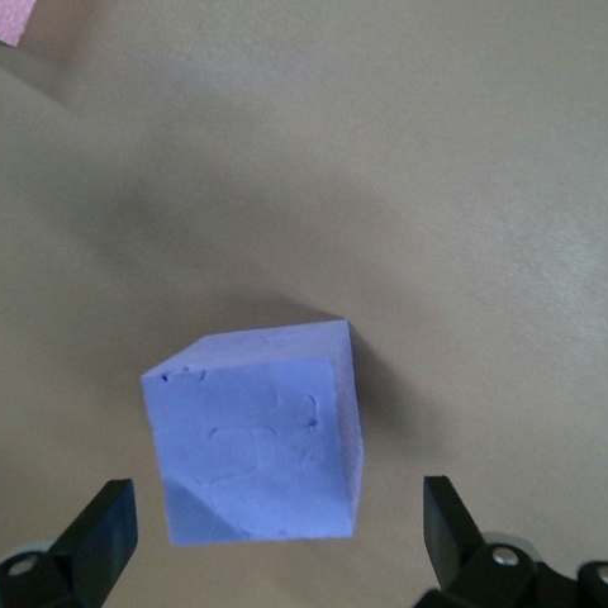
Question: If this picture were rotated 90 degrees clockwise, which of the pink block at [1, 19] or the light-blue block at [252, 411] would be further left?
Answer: The light-blue block

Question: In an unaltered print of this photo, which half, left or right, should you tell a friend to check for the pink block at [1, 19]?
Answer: Left

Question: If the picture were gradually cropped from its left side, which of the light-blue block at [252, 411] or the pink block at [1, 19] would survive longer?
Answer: The light-blue block

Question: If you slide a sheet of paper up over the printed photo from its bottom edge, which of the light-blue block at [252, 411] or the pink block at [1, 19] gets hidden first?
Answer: The light-blue block

